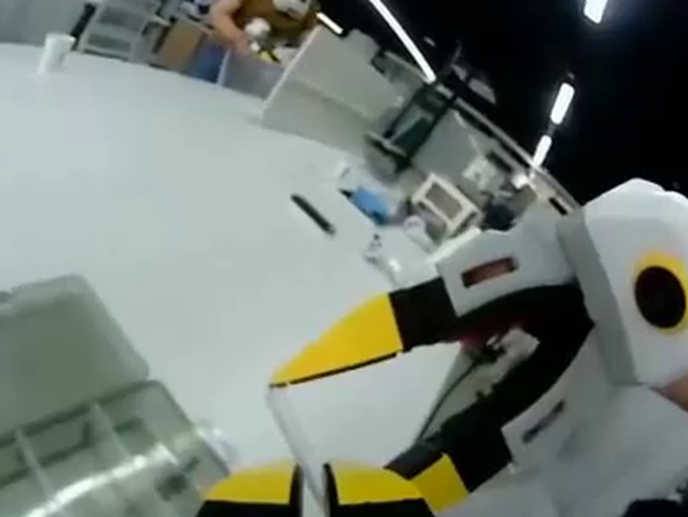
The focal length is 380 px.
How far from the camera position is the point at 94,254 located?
31.4 cm

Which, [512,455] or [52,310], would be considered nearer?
[512,455]

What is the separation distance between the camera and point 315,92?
46.45 inches

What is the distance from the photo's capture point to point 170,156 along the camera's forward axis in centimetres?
57.4

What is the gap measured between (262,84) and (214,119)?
66.1 cm

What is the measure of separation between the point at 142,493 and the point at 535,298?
254 mm

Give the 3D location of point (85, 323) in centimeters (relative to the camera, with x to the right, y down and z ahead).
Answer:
(-19.4, 4.4, 23.2)

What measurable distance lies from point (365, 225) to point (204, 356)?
66.3 centimetres

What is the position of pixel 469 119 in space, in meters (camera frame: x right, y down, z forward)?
(1.991, -2.204, 5.415)

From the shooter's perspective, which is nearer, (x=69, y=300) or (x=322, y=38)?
(x=69, y=300)

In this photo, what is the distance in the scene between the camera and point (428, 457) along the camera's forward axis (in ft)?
0.387

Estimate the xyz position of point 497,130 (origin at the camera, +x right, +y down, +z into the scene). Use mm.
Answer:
(2423, -2041, 5318)

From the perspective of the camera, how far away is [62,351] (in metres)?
0.204

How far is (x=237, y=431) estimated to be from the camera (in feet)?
0.908

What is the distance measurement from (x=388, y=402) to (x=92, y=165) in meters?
0.502

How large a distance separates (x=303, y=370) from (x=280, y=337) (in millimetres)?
294

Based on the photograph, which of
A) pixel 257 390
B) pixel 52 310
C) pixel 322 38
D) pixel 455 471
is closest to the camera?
pixel 455 471

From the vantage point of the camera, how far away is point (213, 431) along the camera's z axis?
261 millimetres

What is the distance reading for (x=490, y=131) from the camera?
17.717 ft

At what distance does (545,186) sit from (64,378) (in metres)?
6.209

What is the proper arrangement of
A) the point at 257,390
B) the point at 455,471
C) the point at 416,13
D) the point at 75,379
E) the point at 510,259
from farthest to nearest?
the point at 416,13
the point at 257,390
the point at 75,379
the point at 510,259
the point at 455,471

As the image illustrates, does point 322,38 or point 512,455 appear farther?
point 322,38

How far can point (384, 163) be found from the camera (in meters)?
2.005
